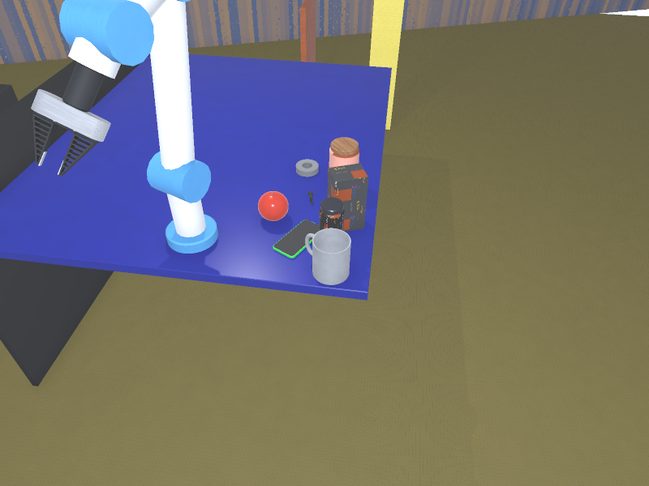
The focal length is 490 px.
[request] Distance of the phone @ (296,239) from the lens? Use meters.
[reply] around 1.27 meters
[request] What's the depth of the box @ (350,193) in this frame? Use meters.
[reply] around 1.23 meters
[request] Not the pixel distance, the real one: how far is the spot at (262,311) from the spot at (199,185)? Use meters.
[reply] around 0.90 meters
[request] Now find how far the box @ (350,193) is from the mug @ (329,263). Use meters.
[reply] around 0.21 meters
[request] Let me check the distance from the spot at (186,241) to the phone @ (296,239). Use meters.
[reply] around 0.28 meters
[request] What is the depth value of the spot at (345,201)? Use meters.
[reply] around 1.24 meters
[request] What is the true 3D distance from the spot at (345,201) to the spot at (297,248)? Use meters.
[reply] around 0.17 meters
